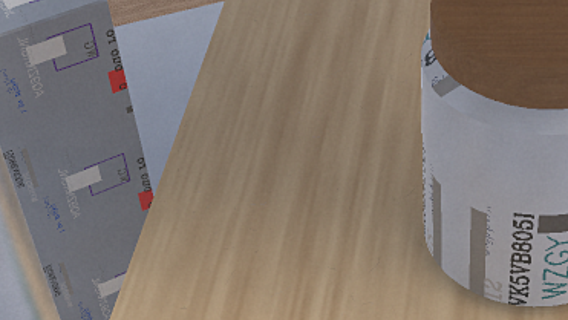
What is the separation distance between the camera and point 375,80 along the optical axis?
1.581 feet

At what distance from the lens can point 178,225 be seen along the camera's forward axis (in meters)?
0.430

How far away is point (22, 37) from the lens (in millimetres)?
413

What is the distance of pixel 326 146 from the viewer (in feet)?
1.492

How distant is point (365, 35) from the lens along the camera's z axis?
505 mm

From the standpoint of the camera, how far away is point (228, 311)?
398 mm
